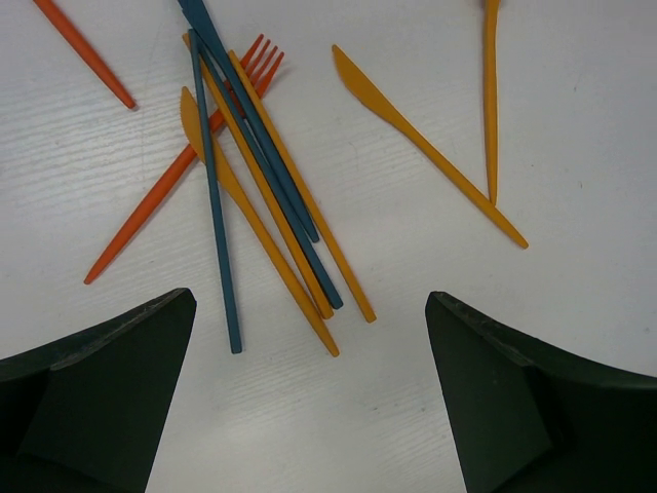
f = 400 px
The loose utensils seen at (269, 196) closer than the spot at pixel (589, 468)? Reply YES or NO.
NO

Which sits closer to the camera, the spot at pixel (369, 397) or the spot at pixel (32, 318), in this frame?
The spot at pixel (32, 318)

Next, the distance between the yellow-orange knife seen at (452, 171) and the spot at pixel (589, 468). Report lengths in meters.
~0.225 m

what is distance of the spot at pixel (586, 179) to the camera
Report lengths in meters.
~0.289 m

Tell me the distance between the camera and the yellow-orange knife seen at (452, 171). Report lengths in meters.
~0.265 m

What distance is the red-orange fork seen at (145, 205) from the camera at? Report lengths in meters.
~0.234 m

